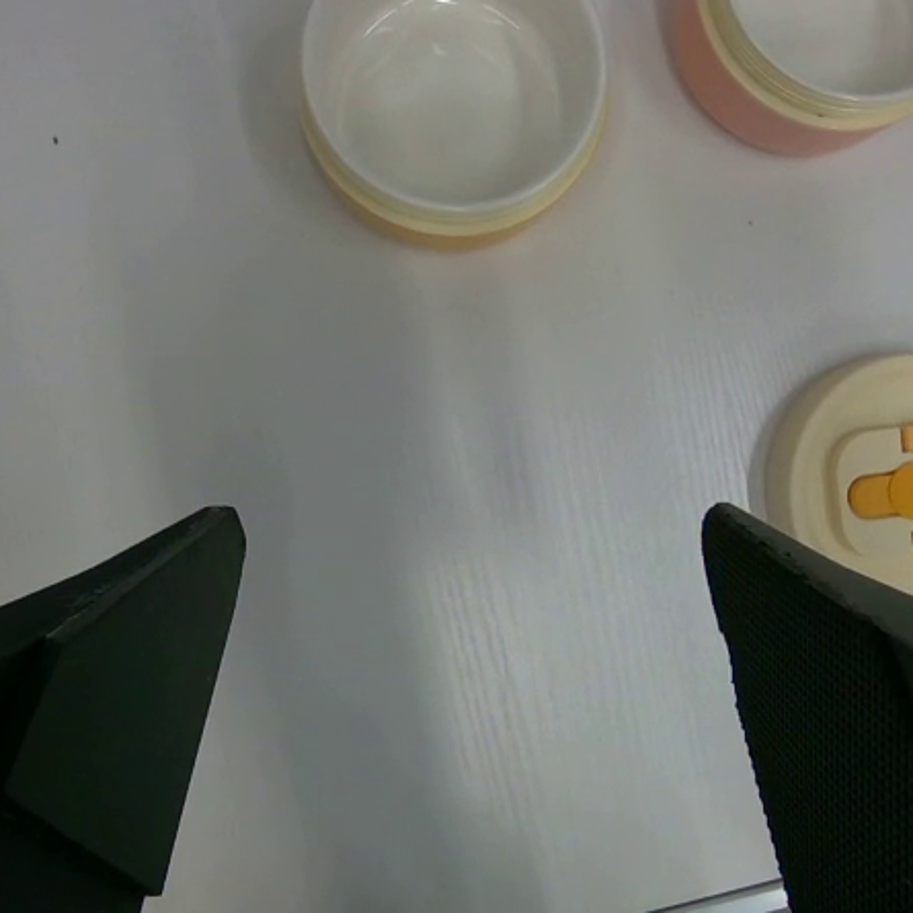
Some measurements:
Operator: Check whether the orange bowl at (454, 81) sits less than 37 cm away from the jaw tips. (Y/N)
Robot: Y
